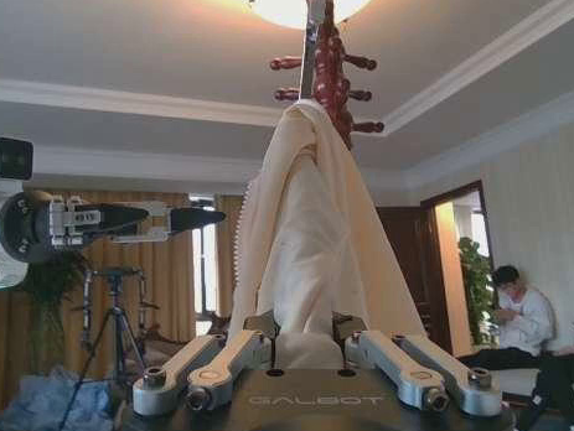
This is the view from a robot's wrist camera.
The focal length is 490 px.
how far away is pixel (139, 125) from the camera in this shot
Options: 3.90 m | 6.95 m
=> 3.90 m
Find the distance between pixel (200, 47) and the camera.
Options: 3.10 m | 6.40 m | 1.51 m | 0.73 m
=> 3.10 m
How far does the camera sit from pixel (46, 60)?
Options: 6.12 m | 23.60 m | 3.12 m | 12.02 m
=> 3.12 m
So how far away from us is pixel (30, 421) in this picture?
Options: 3.39 m | 1.84 m
=> 3.39 m
Depth reading at pixel (241, 58)?
Options: 6.41 m | 3.27 m
=> 3.27 m
the depth at pixel (46, 372)?
Options: 2.09 m | 4.27 m
=> 4.27 m
Pixel (434, 61) is how far from the camera?
Options: 3.45 m | 5.31 m | 2.24 m
=> 3.45 m
If you measured straight from pixel (434, 61) to pixel (241, 58) with a ruler, what would you get?
Options: 1.37 m | 2.49 m
=> 1.37 m
